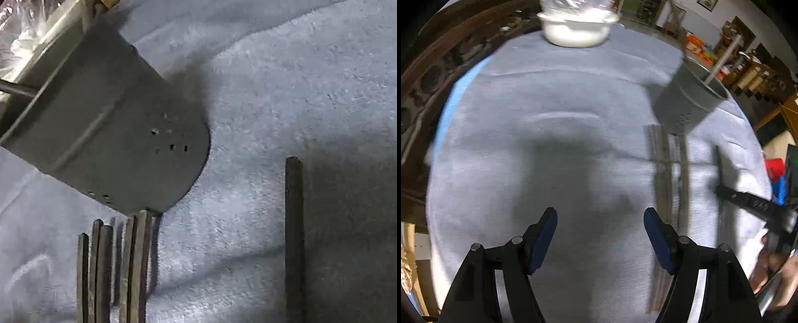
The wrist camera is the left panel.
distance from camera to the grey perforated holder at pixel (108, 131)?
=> ~15.0 cm
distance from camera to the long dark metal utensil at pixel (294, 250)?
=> ~12.6 cm
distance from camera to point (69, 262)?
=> ~22.2 cm
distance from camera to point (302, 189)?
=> ~14.2 cm
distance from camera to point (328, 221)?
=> ~12.8 cm
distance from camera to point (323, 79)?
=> ~17.3 cm
